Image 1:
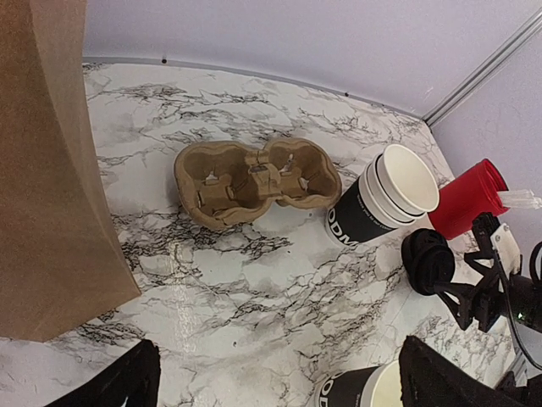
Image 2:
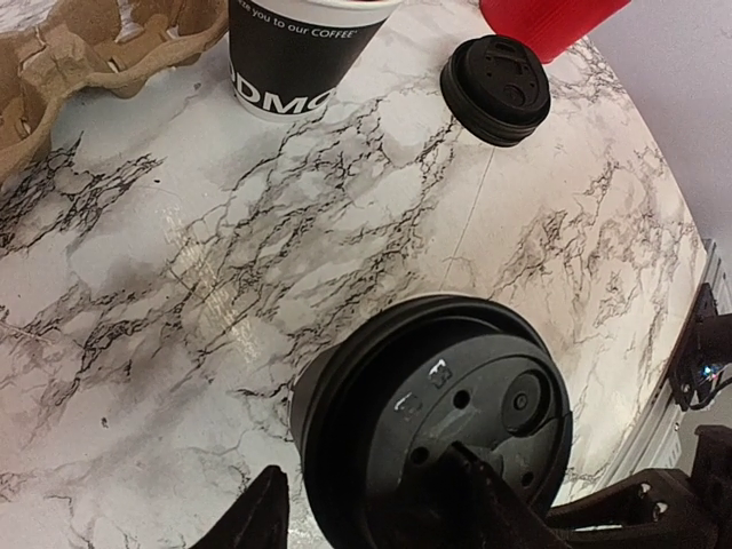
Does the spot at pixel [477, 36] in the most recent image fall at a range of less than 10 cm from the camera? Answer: no
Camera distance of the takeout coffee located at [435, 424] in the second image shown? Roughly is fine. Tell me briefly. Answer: About 8 cm.
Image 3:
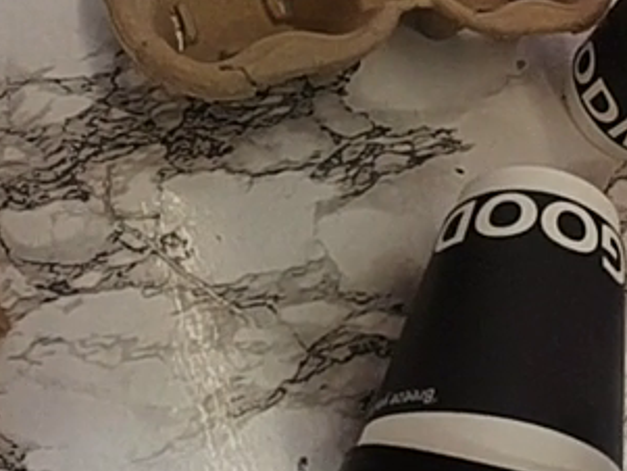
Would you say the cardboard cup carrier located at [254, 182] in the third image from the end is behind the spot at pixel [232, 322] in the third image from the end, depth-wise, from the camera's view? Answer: yes
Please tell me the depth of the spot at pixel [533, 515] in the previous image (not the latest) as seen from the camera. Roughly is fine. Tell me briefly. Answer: It's roughly 6 cm from the lens.
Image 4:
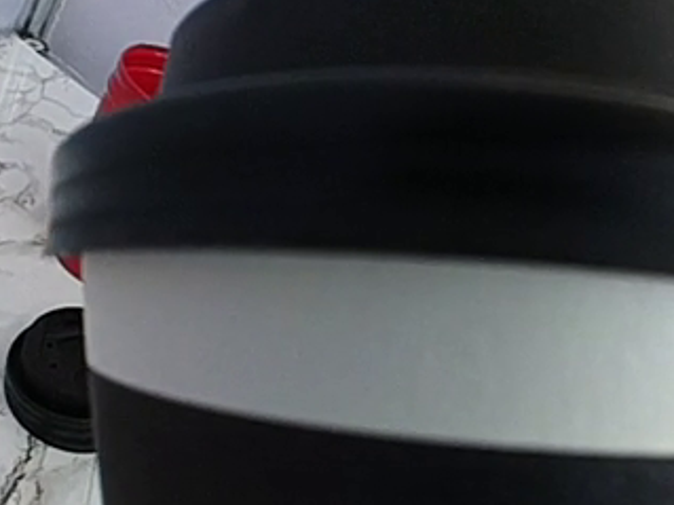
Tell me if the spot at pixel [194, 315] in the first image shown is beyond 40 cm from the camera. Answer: no
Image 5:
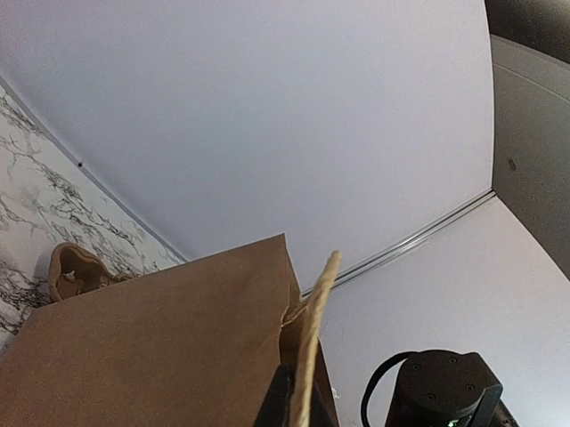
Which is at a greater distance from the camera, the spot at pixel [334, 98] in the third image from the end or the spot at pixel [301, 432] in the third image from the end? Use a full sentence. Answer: It's the spot at pixel [334, 98] in the third image from the end.
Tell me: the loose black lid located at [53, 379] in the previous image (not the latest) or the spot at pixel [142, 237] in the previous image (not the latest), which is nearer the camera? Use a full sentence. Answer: The spot at pixel [142, 237] in the previous image (not the latest) is in front.
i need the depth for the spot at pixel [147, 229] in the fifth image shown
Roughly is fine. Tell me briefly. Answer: Close to 64 cm.
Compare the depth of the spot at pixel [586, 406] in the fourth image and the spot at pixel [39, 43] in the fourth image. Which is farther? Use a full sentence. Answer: The spot at pixel [39, 43] in the fourth image sits farther back.
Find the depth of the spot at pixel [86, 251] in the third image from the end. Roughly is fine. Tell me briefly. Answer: That's 23 cm.
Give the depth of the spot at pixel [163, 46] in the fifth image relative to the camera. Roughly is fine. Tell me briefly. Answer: 43 cm.
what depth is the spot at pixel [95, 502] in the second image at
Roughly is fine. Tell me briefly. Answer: It's roughly 14 cm from the lens.
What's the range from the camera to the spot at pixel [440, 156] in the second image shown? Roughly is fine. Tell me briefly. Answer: That's 26 cm.
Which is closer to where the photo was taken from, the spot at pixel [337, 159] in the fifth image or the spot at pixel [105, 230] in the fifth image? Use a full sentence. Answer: The spot at pixel [105, 230] in the fifth image is the nearer one.
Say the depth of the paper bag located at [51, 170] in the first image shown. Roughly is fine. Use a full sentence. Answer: The camera is 6 cm from the paper bag located at [51, 170] in the first image shown.
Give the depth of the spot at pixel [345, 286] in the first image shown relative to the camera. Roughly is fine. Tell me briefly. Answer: Looks like 36 cm.
